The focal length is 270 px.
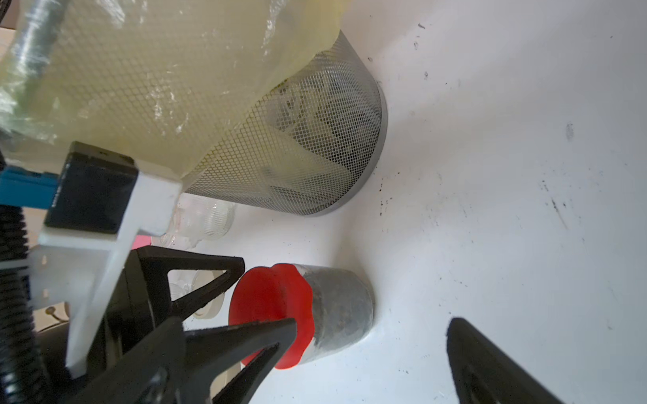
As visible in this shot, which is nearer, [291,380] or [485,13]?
[485,13]

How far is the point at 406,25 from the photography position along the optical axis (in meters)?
0.323

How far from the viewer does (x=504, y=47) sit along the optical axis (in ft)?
0.816

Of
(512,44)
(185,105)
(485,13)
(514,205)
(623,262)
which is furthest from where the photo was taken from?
(485,13)

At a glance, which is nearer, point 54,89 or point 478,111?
point 54,89

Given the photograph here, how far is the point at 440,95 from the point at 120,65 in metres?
0.273

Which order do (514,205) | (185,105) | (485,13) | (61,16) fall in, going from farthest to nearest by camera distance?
(485,13), (514,205), (185,105), (61,16)

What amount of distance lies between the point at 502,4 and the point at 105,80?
1.107 feet

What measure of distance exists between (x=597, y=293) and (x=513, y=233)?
55mm

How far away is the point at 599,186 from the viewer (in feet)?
0.635

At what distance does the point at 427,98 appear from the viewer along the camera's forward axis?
0.285 metres

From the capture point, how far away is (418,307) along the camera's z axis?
251 millimetres

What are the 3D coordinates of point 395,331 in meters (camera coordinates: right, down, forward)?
(0.067, 0.112, 0.259)

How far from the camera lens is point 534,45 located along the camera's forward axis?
0.768 ft

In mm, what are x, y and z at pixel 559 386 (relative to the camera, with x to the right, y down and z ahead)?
(154, 113, 189)

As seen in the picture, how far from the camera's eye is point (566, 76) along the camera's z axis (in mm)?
216

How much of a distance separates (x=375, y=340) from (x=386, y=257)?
75mm

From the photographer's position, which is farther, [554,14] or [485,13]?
[485,13]

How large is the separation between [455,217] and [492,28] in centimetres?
18.0

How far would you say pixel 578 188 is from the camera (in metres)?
0.200

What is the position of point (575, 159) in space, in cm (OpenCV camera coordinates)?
(18.7, -3.0, 20.4)

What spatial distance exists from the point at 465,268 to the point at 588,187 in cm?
10.0

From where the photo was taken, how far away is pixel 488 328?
0.713 feet
